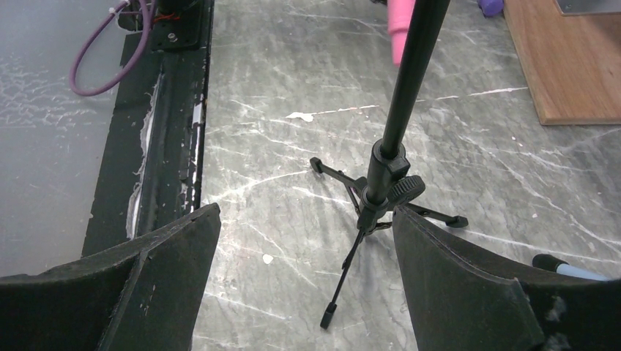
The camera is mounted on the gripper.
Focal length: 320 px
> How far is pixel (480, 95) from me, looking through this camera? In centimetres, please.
39.3
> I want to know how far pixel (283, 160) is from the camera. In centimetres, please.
36.8
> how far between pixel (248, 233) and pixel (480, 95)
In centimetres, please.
32.4
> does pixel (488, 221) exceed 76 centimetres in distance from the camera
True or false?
false
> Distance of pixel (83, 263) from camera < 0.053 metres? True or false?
false
